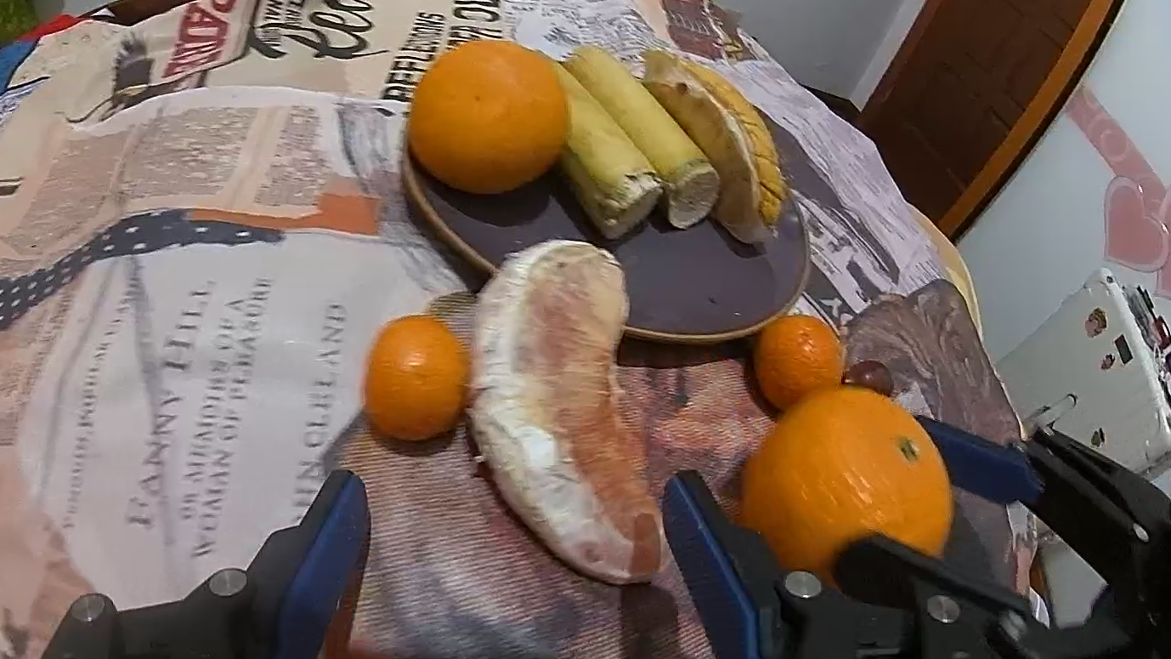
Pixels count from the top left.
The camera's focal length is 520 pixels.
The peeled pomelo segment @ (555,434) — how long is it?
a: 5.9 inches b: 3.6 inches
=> b
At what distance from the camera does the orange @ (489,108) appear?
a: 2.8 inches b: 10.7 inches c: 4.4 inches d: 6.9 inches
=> d
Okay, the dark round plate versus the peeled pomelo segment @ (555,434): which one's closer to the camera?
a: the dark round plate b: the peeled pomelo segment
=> b
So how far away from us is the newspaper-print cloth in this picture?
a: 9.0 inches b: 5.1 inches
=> b
